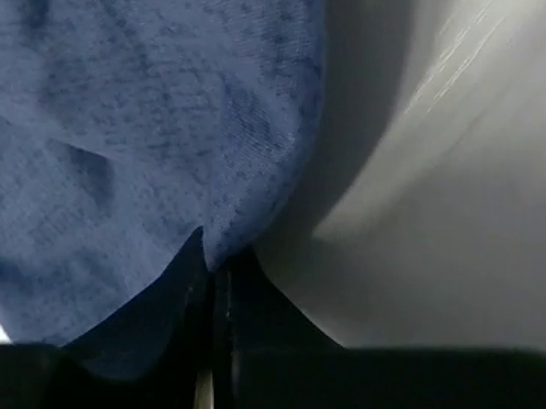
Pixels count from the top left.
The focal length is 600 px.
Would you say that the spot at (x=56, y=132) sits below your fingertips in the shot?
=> No
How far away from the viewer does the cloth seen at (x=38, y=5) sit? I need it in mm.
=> About 137mm
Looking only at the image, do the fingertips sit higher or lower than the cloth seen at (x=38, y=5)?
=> Lower
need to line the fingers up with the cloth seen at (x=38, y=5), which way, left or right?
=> Left
